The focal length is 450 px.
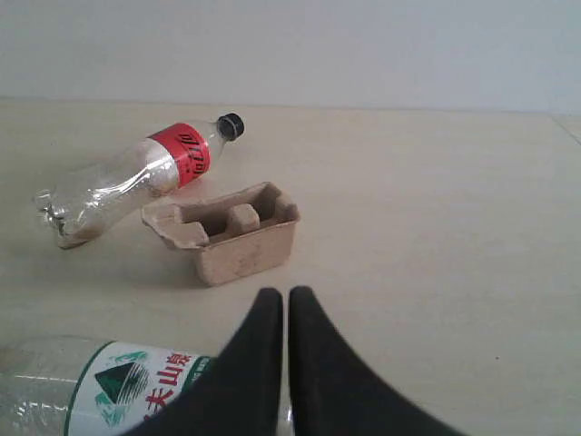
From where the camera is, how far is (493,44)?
60.9cm

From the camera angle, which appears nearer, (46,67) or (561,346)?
(561,346)

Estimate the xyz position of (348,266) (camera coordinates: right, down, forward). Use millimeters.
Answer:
(52, 59, 393)

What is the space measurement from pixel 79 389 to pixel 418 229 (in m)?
0.32

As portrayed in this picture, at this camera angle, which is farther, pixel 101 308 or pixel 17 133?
pixel 17 133

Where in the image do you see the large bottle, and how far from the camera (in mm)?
(100,386), 231 mm

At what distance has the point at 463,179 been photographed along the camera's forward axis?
51.0 cm

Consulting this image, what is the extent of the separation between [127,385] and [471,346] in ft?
0.77

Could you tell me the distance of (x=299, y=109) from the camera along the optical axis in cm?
66.3

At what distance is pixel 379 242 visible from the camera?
0.42m

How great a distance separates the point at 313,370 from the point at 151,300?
30.5 centimetres

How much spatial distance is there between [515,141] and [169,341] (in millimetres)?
502

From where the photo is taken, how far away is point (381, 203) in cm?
47.0

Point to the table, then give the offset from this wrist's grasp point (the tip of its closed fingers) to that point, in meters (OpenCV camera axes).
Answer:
(436, 218), offset (0.148, -0.013, 0.330)

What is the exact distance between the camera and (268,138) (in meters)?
0.58

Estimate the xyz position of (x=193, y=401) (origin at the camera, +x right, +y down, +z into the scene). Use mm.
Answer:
(-14, 31, 68)

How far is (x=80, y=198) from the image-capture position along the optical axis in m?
0.40

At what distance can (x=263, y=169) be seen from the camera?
1.707 feet

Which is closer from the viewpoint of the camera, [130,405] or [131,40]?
[130,405]
